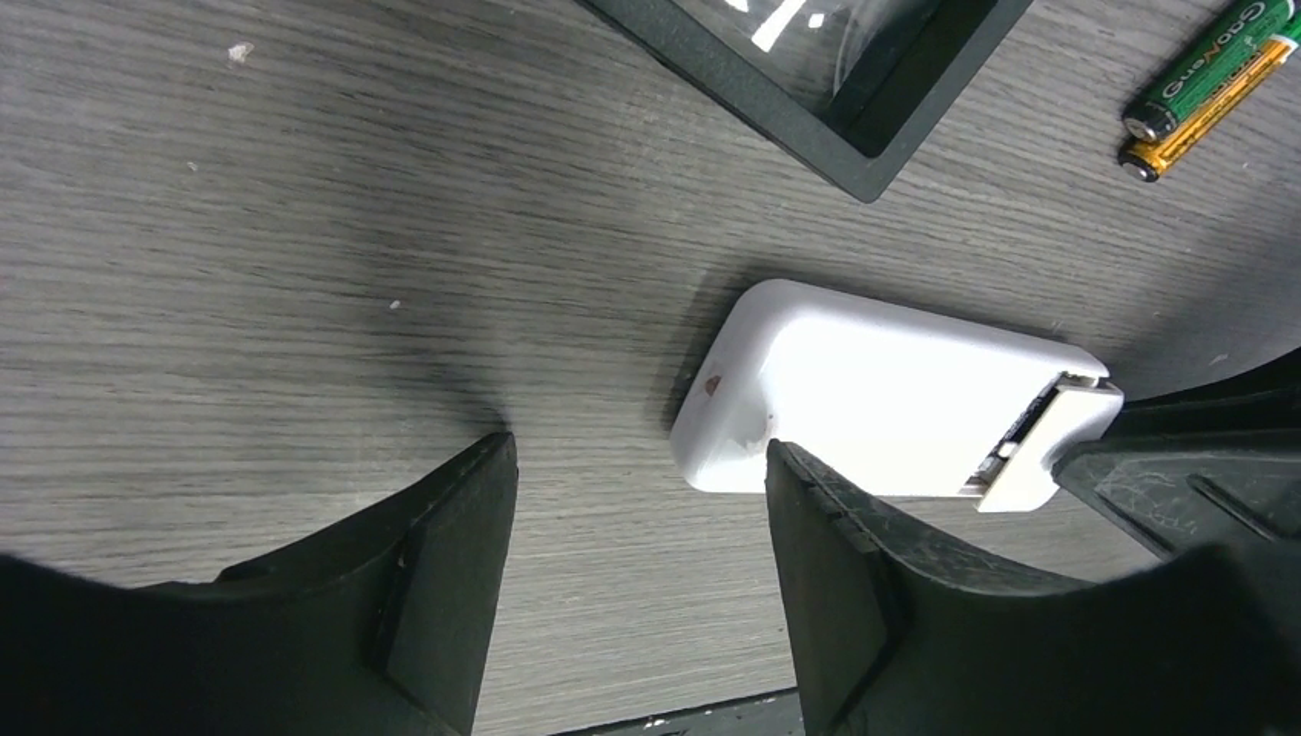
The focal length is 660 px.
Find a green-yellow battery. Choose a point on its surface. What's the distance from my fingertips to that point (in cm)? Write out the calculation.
Where the fingertips would meet: pixel (636, 451), depth ~ 14.9 cm
Green-yellow battery: pixel (1180, 91), depth ~ 14.7 cm
Forward = object depth - fingertip depth = 14.7 - 14.9 = -0.2 cm
Right of the fingertips ~ 12.2 cm
Down from the fingertips ~ -8.1 cm
Total distance = sqrt(forward**2 + right**2 + down**2) = sqrt((-0.2)**2 + 12.2**2 + (-8.1)**2) = 14.6 cm
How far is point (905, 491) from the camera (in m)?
0.192
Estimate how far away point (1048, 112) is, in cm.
14.7
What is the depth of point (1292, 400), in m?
0.205
